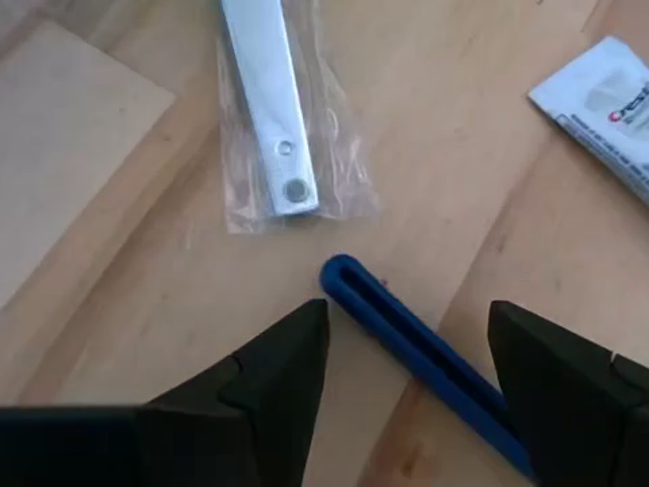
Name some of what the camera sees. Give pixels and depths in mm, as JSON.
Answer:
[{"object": "blue toothbrush handle", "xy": [395, 332], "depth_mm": 107}, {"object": "wrapped white toothbrush", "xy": [273, 110], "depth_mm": 117}]

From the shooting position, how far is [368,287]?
4.33 inches

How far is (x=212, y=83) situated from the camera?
0.405 ft

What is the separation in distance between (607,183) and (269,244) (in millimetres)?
100

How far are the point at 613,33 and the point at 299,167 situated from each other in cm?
11.3

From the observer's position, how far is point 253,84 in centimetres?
11.9

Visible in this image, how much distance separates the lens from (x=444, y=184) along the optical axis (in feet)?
0.394

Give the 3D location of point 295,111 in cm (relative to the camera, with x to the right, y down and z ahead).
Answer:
(-0.7, -3.5, 11.7)

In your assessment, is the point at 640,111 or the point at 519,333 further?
the point at 640,111

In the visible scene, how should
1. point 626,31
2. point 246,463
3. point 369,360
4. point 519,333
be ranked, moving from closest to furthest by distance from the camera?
point 246,463, point 519,333, point 369,360, point 626,31

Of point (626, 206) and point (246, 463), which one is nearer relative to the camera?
point (246, 463)

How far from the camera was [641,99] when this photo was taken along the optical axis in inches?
4.68

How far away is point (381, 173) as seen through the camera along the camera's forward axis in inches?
4.72

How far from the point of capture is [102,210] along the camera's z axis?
0.115 metres

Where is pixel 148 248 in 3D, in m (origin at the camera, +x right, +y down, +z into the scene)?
(-0.043, 0.001, 0.114)

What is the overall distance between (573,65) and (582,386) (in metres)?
0.105

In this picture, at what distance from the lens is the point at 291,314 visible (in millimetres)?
99

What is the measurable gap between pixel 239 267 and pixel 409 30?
0.281ft
